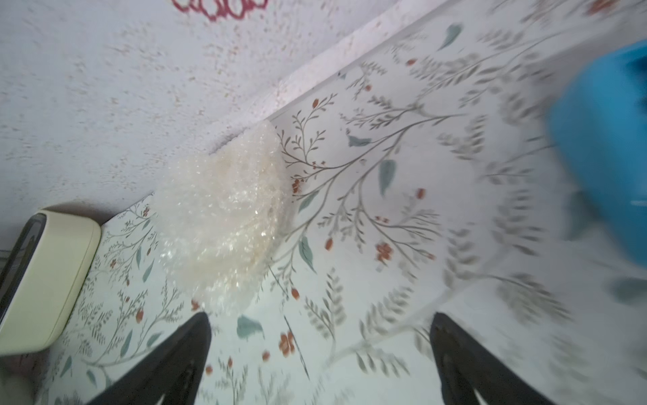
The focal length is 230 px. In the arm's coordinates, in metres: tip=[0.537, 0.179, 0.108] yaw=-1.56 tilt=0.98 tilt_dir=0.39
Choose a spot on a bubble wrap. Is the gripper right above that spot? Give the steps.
Bubble wrap: at (205, 252)
Going straight down, the gripper lands at: (379, 318)
Offset right in the picture ≈ -0.142 m
Offset up in the picture ≈ 0.050 m
Picture right, in the arm's axes = (cos(yaw), sin(yaw)) = (cos(-1.56), sin(-1.56)) = (0.011, -1.000)
Picture up, in the arm's axes = (-sin(yaw), cos(yaw)) = (1.000, 0.011)
Move = offset right × picture right + offset up × picture up = -0.142 × (0.011, -1.000) + 0.050 × (1.000, 0.011) = (0.048, 0.143) m
New position = tip + move = (0.537, 0.179) + (0.048, 0.143) = (0.585, 0.322) m
Distance to move = √(0.048² + 0.143²) = 0.151 m
Lined up (within 0.02 m)? 0.151 ≥ 0.02, so no
